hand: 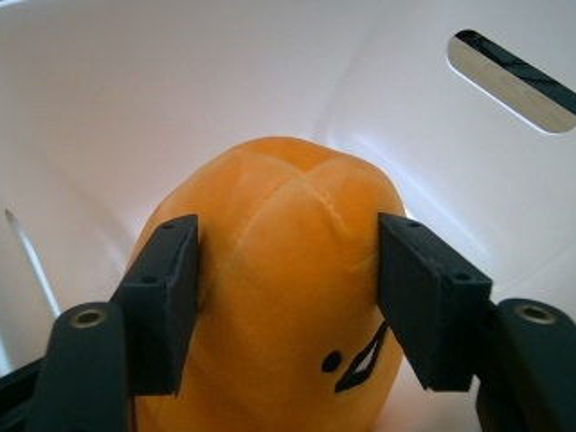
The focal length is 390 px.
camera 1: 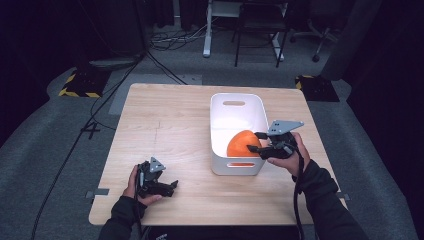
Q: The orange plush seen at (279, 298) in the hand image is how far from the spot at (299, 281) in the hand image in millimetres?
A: 6 millimetres
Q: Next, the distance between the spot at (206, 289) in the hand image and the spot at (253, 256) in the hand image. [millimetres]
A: They're about 14 millimetres apart.
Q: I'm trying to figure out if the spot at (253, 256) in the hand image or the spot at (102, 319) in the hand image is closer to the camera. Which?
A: It's the spot at (102, 319) in the hand image.
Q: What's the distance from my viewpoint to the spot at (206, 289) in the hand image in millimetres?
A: About 91 millimetres from the camera.
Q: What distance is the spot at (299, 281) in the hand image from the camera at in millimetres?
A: About 88 millimetres from the camera.
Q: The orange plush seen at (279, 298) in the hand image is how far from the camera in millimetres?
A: Roughly 87 millimetres from the viewpoint.
